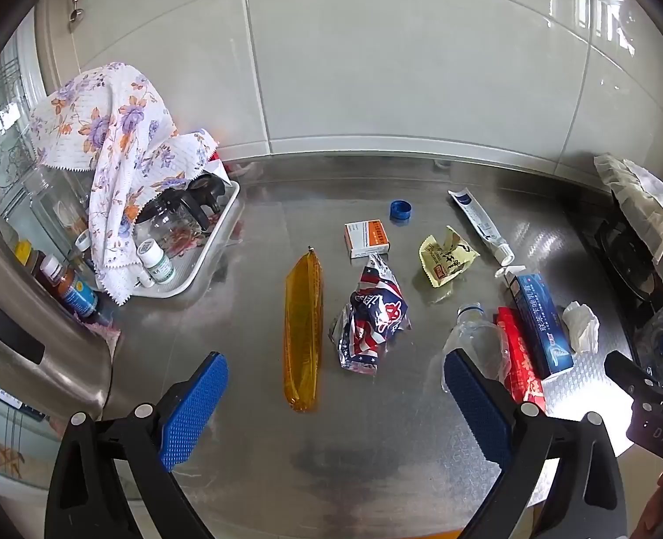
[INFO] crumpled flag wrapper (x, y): 375,318
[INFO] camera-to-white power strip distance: not found
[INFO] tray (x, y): 215,248
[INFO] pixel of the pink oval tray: not visible
